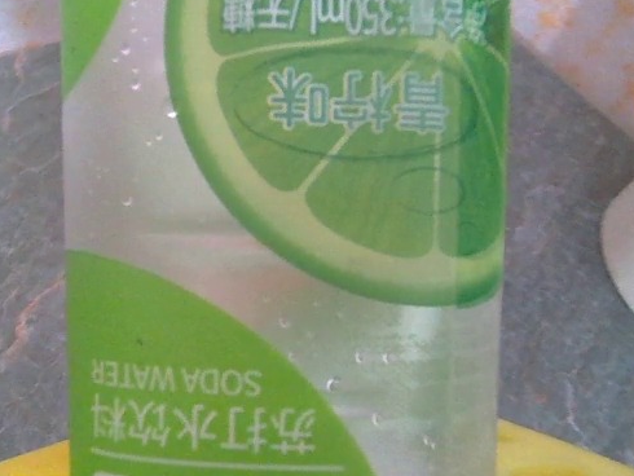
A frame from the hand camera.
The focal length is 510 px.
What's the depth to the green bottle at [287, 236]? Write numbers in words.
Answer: five centimetres
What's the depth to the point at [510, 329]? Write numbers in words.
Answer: forty-four centimetres
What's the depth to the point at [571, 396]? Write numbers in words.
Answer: forty-two centimetres
